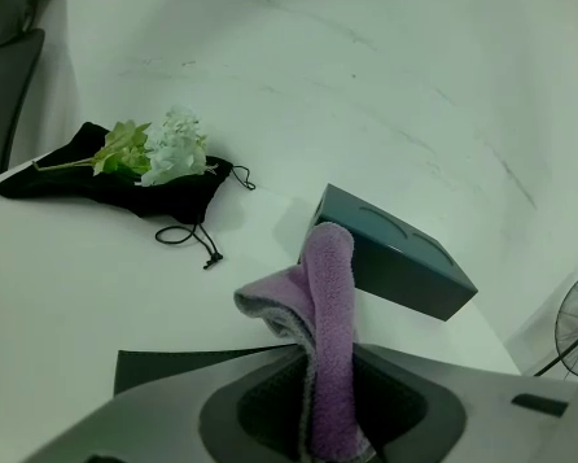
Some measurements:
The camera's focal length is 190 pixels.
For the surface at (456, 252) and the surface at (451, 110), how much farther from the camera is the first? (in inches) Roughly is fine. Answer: 6 inches
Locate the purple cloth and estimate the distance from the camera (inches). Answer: (328, 308), 4 inches
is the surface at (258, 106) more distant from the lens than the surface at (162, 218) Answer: yes
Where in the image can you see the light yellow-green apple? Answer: not in the image
